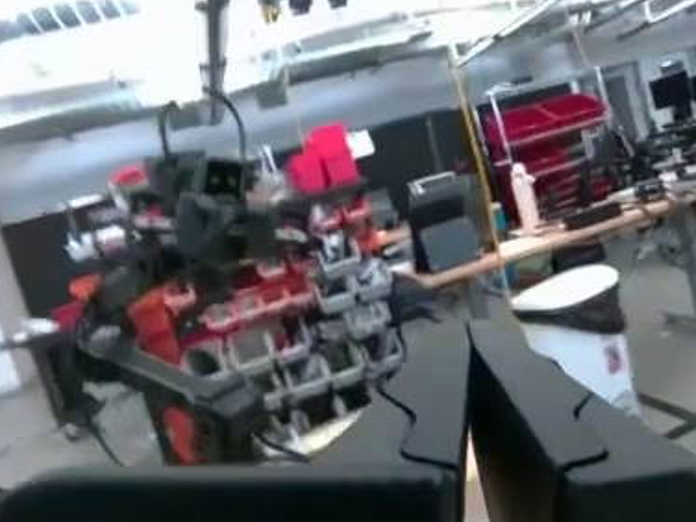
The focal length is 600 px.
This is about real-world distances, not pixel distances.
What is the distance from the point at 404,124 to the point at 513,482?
5.11 metres

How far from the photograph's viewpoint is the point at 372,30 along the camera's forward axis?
15.865ft

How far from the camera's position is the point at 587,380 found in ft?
7.42

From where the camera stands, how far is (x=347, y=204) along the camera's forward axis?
2487 mm

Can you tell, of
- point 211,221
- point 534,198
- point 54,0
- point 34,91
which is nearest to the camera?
point 211,221

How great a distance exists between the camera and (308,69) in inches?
197.00

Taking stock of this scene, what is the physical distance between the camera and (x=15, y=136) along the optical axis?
490.9cm

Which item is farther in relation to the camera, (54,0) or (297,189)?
(54,0)

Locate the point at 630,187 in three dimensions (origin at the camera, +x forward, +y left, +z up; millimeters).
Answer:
(2929, -1447, 375)

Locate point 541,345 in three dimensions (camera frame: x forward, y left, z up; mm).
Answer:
(2289, -758, -329)

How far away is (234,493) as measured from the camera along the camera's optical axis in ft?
0.12

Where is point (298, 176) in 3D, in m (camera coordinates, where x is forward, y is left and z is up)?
(2.476, 0.195, 0.347)

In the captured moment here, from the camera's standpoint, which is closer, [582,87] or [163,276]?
[163,276]

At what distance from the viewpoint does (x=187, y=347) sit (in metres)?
2.44

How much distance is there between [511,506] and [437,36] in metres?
5.33

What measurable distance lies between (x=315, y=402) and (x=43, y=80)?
351.2cm

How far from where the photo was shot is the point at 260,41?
15.187ft

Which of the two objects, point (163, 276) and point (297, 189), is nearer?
point (163, 276)

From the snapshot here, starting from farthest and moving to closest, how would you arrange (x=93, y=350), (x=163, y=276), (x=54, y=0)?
(x=54, y=0)
(x=93, y=350)
(x=163, y=276)

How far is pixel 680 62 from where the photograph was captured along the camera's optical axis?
189.80 inches

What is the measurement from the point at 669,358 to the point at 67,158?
4.57 metres

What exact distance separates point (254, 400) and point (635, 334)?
304.3cm

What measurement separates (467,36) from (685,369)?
3405 millimetres
